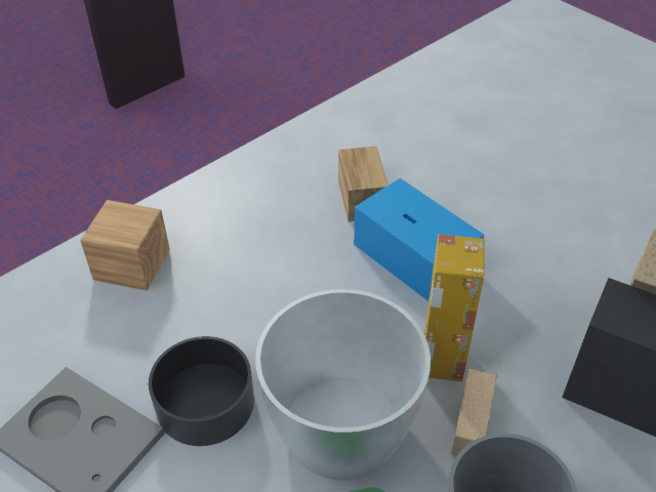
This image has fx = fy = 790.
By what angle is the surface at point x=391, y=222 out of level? About 0°
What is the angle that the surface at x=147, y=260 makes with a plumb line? About 0°
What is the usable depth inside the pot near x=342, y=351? About 90mm
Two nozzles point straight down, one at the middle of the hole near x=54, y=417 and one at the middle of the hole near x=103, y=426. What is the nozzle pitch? About 41mm
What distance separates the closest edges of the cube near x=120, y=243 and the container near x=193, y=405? About 97mm
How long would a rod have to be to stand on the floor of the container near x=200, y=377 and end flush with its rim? About 34mm
